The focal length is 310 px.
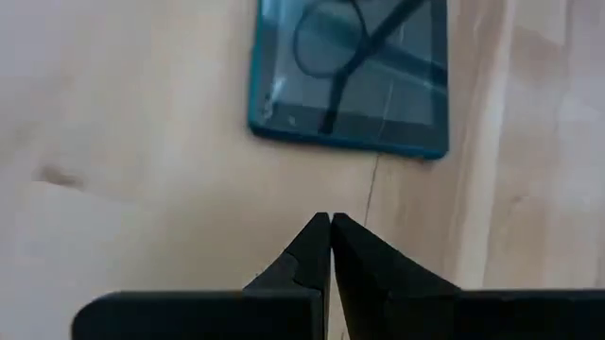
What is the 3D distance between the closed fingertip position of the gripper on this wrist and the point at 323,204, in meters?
0.041

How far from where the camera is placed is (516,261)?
0.178 meters

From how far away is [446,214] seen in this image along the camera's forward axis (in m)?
0.169

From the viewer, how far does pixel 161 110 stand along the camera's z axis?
0.136 meters

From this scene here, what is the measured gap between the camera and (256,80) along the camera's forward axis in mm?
147

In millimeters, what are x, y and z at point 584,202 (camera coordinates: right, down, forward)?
(182, 19, 197)

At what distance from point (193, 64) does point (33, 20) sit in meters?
0.065

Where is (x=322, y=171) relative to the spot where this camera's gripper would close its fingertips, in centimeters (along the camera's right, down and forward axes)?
(-0.1, -2.0, 4.3)

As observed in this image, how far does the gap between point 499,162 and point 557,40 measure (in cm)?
10.5

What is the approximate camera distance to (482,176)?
178 millimetres

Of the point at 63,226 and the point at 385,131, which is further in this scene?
the point at 385,131

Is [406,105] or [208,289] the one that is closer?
[208,289]

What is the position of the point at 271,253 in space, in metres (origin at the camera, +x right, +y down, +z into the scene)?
(-0.015, 0.037, 0.142)

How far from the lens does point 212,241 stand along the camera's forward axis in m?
0.136

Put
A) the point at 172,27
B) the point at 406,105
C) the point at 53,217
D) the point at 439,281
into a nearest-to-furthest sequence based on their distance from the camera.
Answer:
1. the point at 439,281
2. the point at 53,217
3. the point at 172,27
4. the point at 406,105

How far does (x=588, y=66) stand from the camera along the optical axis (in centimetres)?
21.3

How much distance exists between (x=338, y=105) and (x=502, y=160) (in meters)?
0.109

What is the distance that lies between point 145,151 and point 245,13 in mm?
83

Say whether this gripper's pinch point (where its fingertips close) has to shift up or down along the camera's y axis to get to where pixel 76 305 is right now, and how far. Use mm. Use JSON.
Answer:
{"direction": "down", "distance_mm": 33}

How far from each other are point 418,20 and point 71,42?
17.6cm

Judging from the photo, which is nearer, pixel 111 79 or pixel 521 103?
pixel 111 79

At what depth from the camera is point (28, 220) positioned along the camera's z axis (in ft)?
0.391

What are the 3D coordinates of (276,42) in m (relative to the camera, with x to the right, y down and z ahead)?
(-0.014, -0.066, 0.152)

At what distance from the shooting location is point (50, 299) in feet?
0.388

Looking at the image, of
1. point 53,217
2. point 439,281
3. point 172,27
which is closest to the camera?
point 439,281

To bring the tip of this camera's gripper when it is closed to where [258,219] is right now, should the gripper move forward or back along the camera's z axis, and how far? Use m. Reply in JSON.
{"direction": "forward", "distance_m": 0.032}

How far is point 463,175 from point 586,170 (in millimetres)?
99
